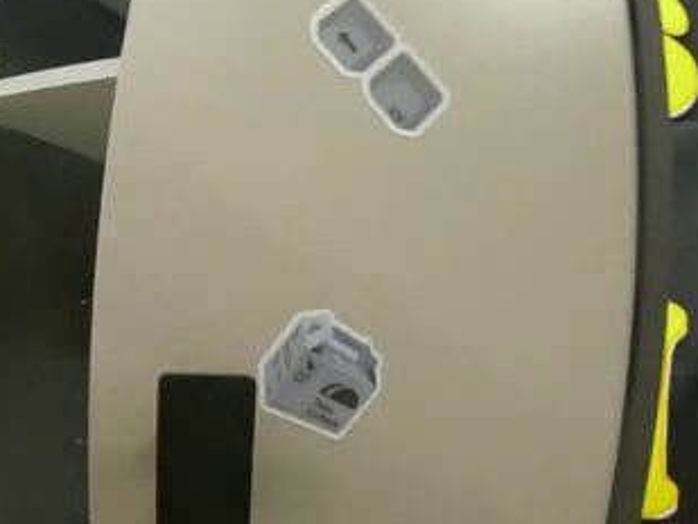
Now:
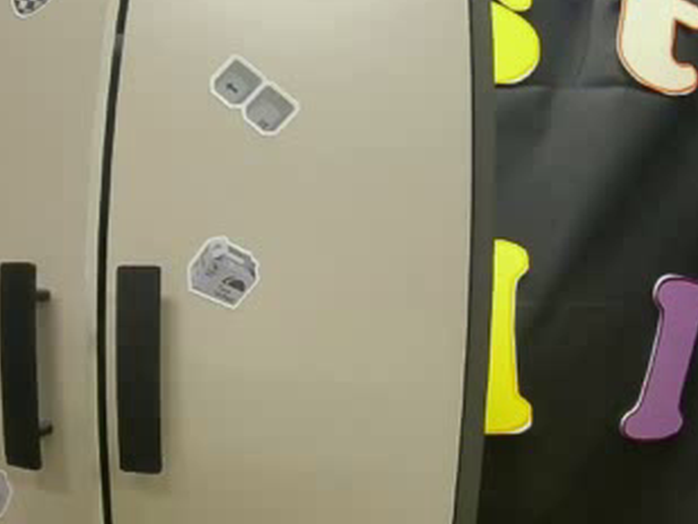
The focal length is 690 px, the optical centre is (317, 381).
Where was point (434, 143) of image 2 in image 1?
[594, 180]
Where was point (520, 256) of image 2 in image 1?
[681, 318]
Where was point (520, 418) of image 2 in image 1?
[669, 502]
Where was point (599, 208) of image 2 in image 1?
out of view
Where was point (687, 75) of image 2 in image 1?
out of view
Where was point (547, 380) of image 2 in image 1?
out of view
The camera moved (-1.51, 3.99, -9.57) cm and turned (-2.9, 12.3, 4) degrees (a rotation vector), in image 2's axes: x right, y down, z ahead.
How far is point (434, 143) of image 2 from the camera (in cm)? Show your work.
Same point in image 1: (594, 180)
Lens distortion: too large to triangulate
Estimated depth ≈ 41.5 cm
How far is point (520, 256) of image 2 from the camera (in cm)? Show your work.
Same point in image 1: (681, 318)
Lens distortion: too large to triangulate
Estimated depth ≈ 100.2 cm
